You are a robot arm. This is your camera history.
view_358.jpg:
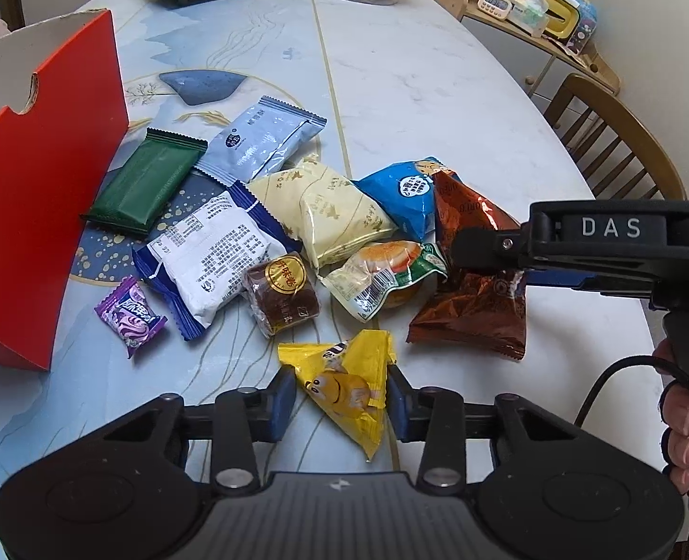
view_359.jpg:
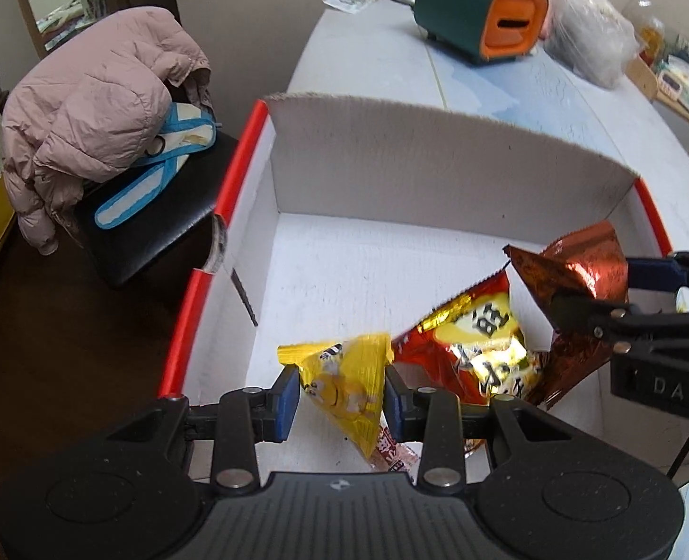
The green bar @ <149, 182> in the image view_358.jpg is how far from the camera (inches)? 7.7 in
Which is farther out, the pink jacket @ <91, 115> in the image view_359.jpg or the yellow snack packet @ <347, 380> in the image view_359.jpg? The pink jacket
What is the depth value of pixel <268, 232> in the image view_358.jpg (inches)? 7.6 in
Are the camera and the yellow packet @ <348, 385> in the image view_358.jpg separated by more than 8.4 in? No
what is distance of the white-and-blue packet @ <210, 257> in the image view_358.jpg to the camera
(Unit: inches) 6.9 in
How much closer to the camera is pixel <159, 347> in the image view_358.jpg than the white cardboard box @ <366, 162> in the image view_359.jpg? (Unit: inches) 2.8 in
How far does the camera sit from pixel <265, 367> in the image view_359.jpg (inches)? 8.6 in
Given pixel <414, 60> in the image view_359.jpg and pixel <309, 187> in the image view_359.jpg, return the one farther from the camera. Pixel <414, 60> in the image view_359.jpg
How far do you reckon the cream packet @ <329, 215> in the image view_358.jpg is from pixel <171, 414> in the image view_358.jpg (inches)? 5.1 in
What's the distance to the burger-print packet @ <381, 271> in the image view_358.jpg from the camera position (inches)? 6.7 in
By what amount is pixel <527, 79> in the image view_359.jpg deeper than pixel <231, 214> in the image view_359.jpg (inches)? 11.5 in
